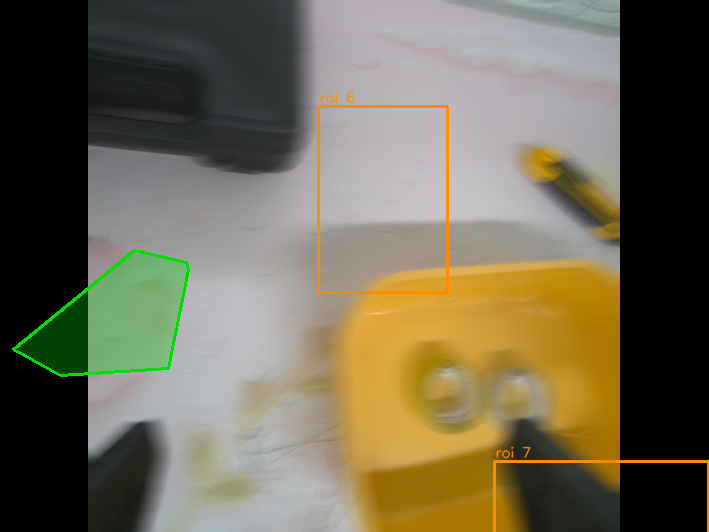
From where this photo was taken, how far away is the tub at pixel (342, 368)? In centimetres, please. 21.2 centimeters
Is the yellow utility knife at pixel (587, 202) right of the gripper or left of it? Right
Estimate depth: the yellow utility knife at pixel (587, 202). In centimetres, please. 36.6 centimeters
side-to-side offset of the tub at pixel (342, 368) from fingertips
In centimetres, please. Right: 0.6 centimeters
